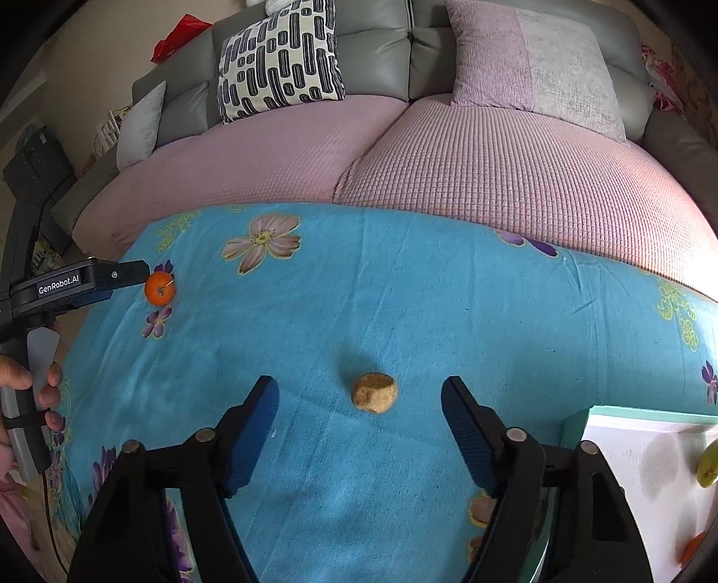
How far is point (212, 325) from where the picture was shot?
21.1cm

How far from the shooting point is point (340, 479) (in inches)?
5.37

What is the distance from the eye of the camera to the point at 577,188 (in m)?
0.226

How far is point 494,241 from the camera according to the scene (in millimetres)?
206

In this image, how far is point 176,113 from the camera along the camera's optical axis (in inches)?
29.83

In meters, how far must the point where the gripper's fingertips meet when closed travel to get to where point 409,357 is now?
0.052

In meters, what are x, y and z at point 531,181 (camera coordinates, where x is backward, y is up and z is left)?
(-0.244, 0.145, -0.199)

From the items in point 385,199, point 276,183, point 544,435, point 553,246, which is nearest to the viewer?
point 544,435

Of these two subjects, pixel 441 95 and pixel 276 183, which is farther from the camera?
pixel 441 95

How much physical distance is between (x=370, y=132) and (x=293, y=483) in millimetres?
549

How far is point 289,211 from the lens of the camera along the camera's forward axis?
0.274m

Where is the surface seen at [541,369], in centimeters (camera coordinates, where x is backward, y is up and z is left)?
(-14.7, -3.9, -11.9)

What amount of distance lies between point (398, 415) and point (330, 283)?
111 mm

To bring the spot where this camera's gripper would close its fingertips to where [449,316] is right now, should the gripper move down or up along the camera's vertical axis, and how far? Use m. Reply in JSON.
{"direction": "up", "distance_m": 0.031}

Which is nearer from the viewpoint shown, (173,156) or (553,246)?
(553,246)

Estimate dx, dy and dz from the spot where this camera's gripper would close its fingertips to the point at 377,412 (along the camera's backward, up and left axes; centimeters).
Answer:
(-1.7, -2.2, -1.0)

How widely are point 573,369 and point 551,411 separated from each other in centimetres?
3.5

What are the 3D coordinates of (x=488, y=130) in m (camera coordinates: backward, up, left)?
(-0.321, 0.272, -0.201)

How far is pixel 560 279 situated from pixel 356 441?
0.634 feet

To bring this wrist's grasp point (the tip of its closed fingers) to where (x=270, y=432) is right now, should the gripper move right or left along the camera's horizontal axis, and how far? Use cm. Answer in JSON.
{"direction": "left", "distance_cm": 5.6}

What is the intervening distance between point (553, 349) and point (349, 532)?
0.565 ft

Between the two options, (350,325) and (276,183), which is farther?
(276,183)

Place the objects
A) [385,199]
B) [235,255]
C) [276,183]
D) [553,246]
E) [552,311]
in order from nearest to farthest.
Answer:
[552,311] < [553,246] < [235,255] < [385,199] < [276,183]

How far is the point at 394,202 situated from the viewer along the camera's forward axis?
0.295m

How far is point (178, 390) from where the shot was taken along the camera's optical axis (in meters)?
0.182

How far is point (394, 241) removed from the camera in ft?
0.728

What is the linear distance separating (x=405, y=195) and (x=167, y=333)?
0.290 m
